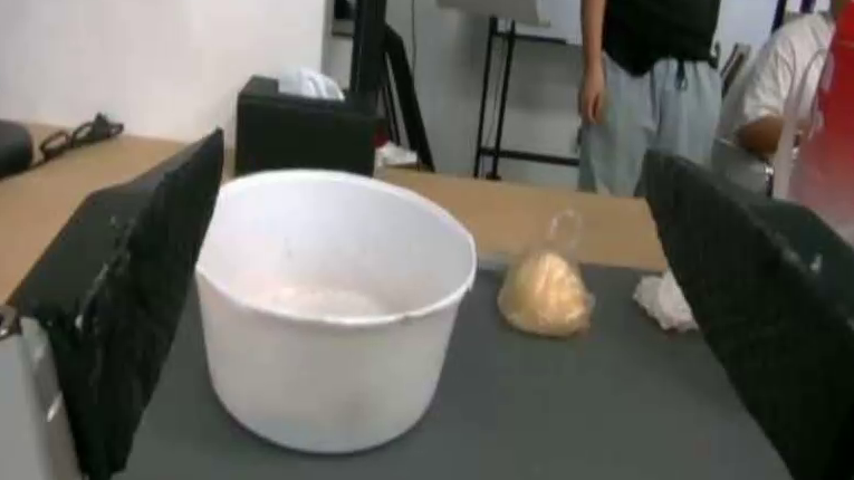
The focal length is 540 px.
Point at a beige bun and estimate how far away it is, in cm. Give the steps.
Pixel: (547, 290)
Opposite edges: (499, 293), (589, 293)
Span in the image = 589 - 499 = 90 px
Actual span: about 8.8 cm
Depth = focal length * actual span / span in the image = 540 * 8.8 / 90 = 52.8 cm
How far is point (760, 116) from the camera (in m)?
1.952
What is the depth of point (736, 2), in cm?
323.9
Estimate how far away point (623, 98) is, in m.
1.890
